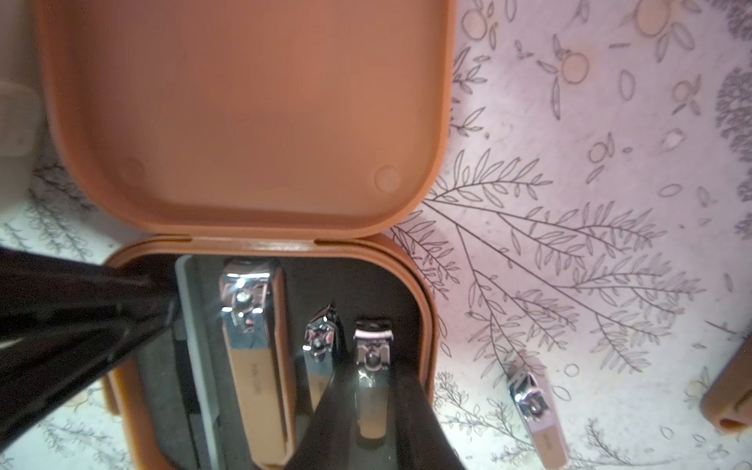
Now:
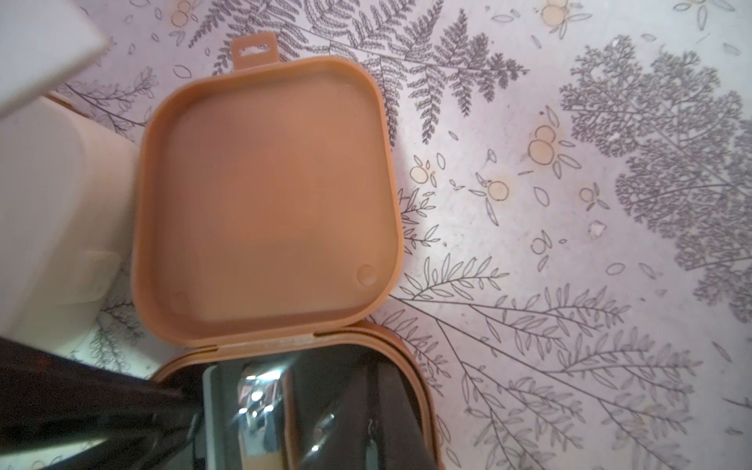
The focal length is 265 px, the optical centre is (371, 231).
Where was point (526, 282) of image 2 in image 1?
[568, 194]
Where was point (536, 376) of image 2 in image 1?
[545, 289]
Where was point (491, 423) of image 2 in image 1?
[488, 326]
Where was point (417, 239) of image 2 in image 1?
[454, 124]
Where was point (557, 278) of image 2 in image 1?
[603, 194]
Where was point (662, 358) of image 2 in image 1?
[671, 283]
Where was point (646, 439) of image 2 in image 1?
[623, 346]
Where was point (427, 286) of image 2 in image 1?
[454, 186]
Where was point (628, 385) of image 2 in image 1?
[629, 304]
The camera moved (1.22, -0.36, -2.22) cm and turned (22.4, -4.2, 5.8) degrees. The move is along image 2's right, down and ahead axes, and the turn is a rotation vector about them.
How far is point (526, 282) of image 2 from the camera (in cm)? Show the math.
In image 1: (568, 194)
Lens distortion: small
With the camera's turn undone = (568, 194) rotated by (-22.4, 4.2, -5.8) degrees = (602, 277)
Shift in x = 602 - 526 = 76 px
Pixels from centre = 602 - 371 = 231 px
Depth = (focal length * move right - pixels from centre * move ahead) / shift = (265 * 1.22 - 231 * (-2.22)) / 76 = (323.3 - (-512.82)) / 76 = 836.12 / 76 = 11.0 cm
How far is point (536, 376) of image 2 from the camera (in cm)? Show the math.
In image 1: (545, 289)
Lens distortion: small, but non-square pixels can throw off triangulation
Estimated depth: about 10.4 cm
